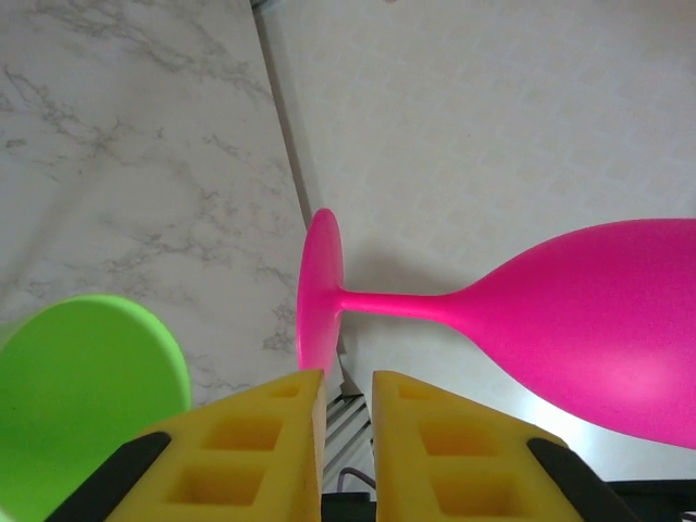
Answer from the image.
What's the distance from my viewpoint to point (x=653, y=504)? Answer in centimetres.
The z-distance from the camera to point (x=653, y=504) is 37.4 cm.
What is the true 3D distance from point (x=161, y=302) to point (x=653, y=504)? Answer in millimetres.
Going straight from point (x=161, y=302) to point (x=653, y=504) covers 478 mm.
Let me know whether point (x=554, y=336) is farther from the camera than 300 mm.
no
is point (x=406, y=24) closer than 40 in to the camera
yes
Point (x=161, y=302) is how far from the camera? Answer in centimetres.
The distance from the camera to point (x=161, y=302) is 39.5 cm.
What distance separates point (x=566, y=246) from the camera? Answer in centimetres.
Along the camera's viewing axis, point (x=566, y=246) is 14.2 cm out.
